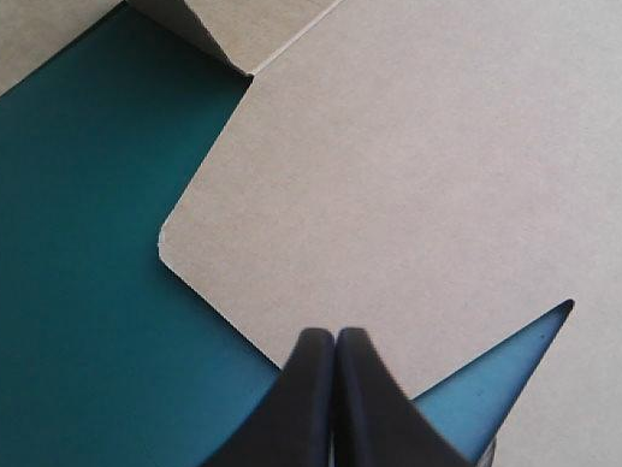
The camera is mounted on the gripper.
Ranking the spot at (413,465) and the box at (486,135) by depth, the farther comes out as the box at (486,135).
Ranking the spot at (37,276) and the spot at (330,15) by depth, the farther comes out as the spot at (330,15).
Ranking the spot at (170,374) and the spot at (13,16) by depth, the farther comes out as the spot at (13,16).
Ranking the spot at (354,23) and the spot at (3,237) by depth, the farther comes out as the spot at (354,23).
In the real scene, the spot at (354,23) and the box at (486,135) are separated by 3.7 inches, point to point.
